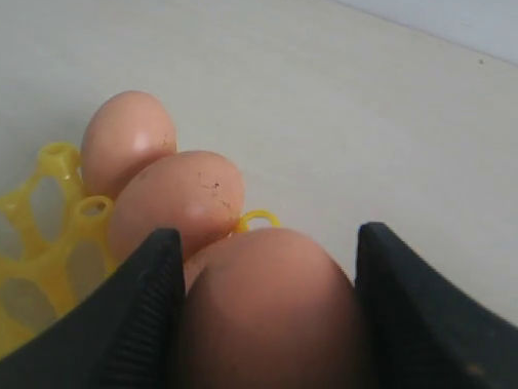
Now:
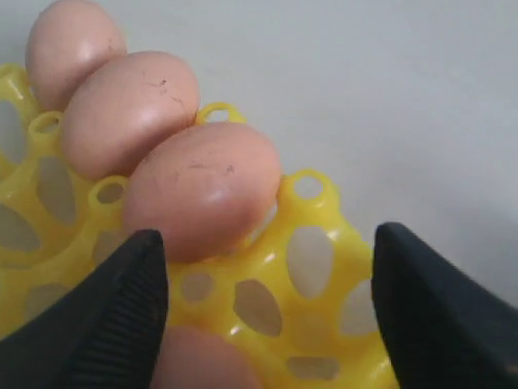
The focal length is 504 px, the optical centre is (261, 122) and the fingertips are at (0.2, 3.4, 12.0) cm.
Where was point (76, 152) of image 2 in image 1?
[121, 241]
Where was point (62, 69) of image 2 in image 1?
[116, 156]
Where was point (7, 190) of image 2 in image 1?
[38, 269]
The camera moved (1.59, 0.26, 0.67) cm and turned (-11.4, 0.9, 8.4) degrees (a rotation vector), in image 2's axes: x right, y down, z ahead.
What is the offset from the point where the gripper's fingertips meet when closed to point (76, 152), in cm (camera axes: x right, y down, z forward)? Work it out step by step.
Match in image 1: (121, 241)
Lens distortion: small
Corrected for the turn = (121, 241) rotated by (11.4, -0.9, -8.4) degrees = (128, 158)
Shift in x = 128 − 76 = 52 px
Pixels from centre = 128 − 261 = -133 px
Depth = (focal length × move right − pixels from centre × move ahead) / shift = (504 × 1.59 − (-133) × 0.67) / 52 = (801.36 − (-89.11)) / 52 = 890.47 / 52 = 17.1 cm
Right of the camera = (x − centre x) × depth / focal length = (76 − 261) × 17.1 / 504 = -6.3 cm
Down from the camera = (y − centre y) × depth / focal length = (152 − 122) × 17.1 / 504 = 1.0 cm
From the fingertips = (right, down, depth) − fingertips = (-6.3, 1.0, 17.1) − (0.2, 3.4, 12.0) = (-6.5, -2.4, 5.1) cm
If I closed now, would that point be between the fingertips? no
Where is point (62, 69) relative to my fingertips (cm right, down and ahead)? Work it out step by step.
Match in image 1: (116, 156)
Lens distortion: small
Corrected for the turn = (116, 156) rotated by (11.4, -0.9, -8.4) degrees = (106, 77)
Shift in x = 106 − 62 = 44 px
Pixels from centre = 106 − 261 = -155 px
Depth = (focal length × move right − pixels from centre × move ahead) / shift = (504 × 1.59 − (-155) × 0.67) / 44 = (801.36 − (-103.85)) / 44 = 905.21 / 44 = 20.6 cm
Right of the camera = (x − centre x) × depth / focal length = (62 − 261) × 20.6 / 504 = -8.1 cm
Down from the camera = (y − centre y) × depth / focal length = (69 − 122) × 20.6 / 504 = -2.2 cm
From the fingertips = (right, down, depth) − fingertips = (-8.1, -2.2, 20.6) − (0.2, 3.4, 12.0) = (-8.3, -5.6, 8.6) cm
If I closed now, would that point be between the fingertips? no
